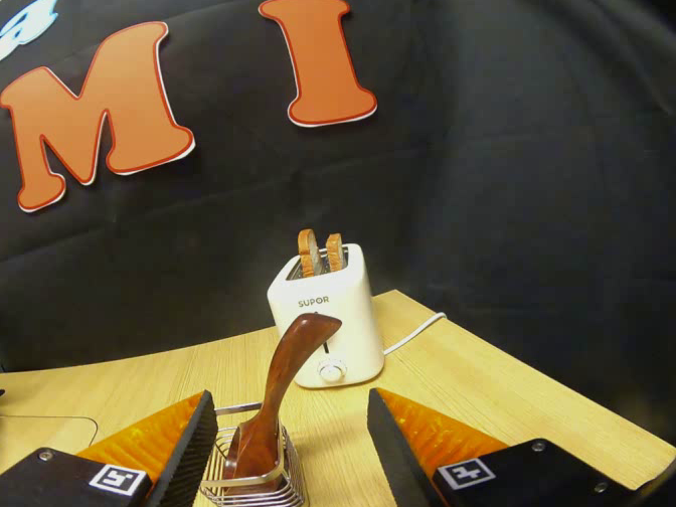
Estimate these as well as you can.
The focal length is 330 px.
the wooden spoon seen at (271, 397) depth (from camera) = 176 mm
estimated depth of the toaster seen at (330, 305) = 351 mm
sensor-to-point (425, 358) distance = 417 mm
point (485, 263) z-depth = 551 mm
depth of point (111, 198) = 431 mm
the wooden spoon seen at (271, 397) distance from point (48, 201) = 548 mm
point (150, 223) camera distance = 467 mm
